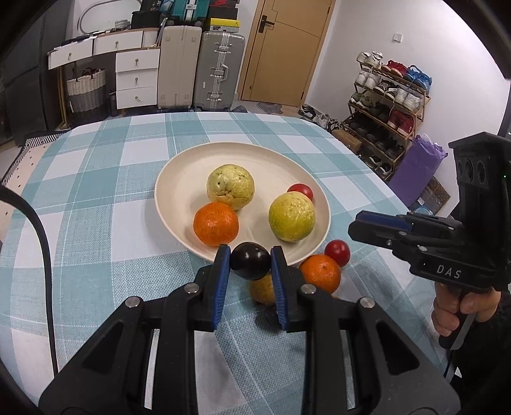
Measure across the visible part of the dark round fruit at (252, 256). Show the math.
Physical size ~ 2.4 cm
Opposite edges: (242, 278), (259, 244)
Size in pixels = sqrt((259 - 242)**2 + (278 - 244)**2) = 38 px
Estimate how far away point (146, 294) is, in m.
0.134
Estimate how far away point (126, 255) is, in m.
0.153
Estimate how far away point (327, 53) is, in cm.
182.3
